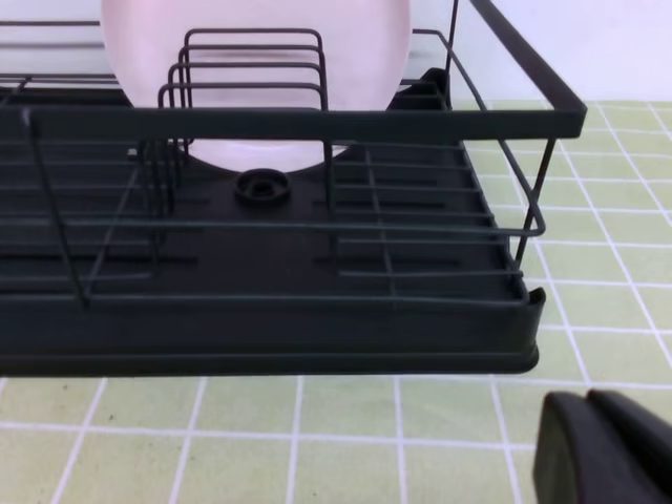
Operator: Say which is nearer to the lens: the looped dividers seen at (247, 68) or the surface at (99, 78).
Robot: The looped dividers seen at (247, 68)
Operator: How far into the scene is the surface at (334, 329), counting from the camera? Answer in centimetres.
Robot: 31.6 cm
Operator: How do the surface at (443, 183) and the surface at (625, 373) compare, which is closer to the camera?
Robot: The surface at (625, 373)
Operator: Let me check the distance from the surface at (187, 329) to the surface at (334, 329). Answer in centimetres.
Robot: 7.2 cm
Operator: What's the distance between the looped dividers seen at (247, 68) and the surface at (137, 401)? Answer in centimetres.
Robot: 26.8 cm
Operator: From this vantage point, how far off is the surface at (274, 324)? Answer in centimetres.
Robot: 31.4 cm
